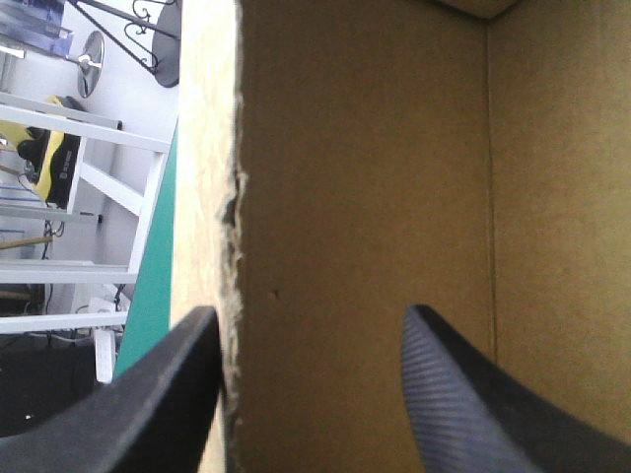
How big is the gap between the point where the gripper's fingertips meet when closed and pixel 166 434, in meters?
0.048

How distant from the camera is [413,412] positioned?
0.359 feet

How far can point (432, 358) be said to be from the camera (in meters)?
0.095

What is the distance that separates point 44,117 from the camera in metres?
1.563

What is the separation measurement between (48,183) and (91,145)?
1.253ft

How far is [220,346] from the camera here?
4.49 inches

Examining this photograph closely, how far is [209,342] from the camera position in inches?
4.14

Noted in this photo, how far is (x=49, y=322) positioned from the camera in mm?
1791

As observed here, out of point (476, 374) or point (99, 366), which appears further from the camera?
point (99, 366)

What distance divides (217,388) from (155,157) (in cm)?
199.0

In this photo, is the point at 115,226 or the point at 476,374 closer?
the point at 476,374

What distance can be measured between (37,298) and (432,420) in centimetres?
362.9

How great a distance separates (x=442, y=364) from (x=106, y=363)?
2.441 metres

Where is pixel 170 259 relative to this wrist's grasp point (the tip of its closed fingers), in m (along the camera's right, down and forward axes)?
(-0.164, 0.023, 0.441)

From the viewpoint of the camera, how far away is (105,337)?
223.7 centimetres

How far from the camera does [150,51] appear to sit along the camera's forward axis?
234.3cm

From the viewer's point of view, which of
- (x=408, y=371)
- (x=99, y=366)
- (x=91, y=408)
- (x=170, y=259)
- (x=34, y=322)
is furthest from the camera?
(x=99, y=366)

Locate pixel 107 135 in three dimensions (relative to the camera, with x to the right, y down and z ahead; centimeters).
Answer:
(-73.4, -27.8, 176.5)

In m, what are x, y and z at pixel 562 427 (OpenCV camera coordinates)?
(0.035, 0.030, 0.069)

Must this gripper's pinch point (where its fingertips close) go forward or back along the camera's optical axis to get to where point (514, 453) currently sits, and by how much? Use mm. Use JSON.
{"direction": "back", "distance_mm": 58}

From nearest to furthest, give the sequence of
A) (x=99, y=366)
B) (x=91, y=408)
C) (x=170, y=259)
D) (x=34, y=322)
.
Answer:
(x=91, y=408) → (x=170, y=259) → (x=34, y=322) → (x=99, y=366)

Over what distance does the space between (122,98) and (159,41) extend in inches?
18.27

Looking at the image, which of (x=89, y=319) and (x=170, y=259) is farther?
(x=89, y=319)

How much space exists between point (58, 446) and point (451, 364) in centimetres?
6.3

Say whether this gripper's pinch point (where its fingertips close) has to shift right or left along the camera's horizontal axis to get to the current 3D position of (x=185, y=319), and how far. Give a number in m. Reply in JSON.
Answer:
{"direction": "left", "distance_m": 0.029}

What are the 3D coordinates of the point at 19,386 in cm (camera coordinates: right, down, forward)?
(-122.3, 73.0, 205.8)

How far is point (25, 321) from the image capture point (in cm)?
172.3
